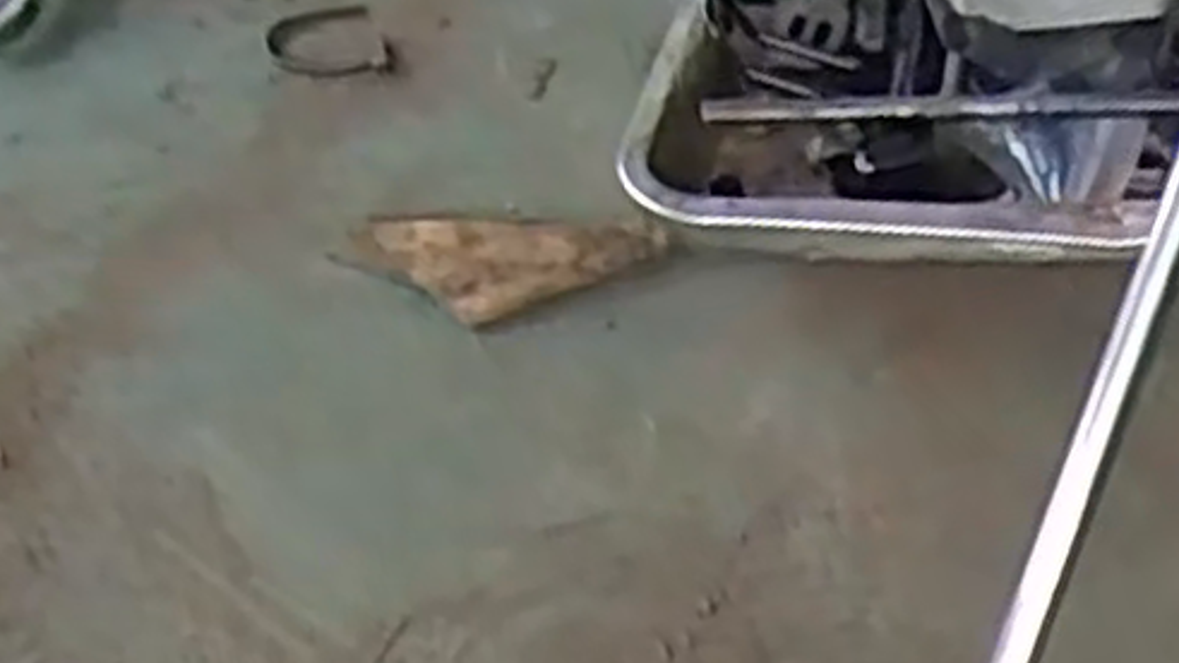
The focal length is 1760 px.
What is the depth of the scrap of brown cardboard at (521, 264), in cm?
71.6
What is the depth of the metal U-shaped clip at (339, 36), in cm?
82.2
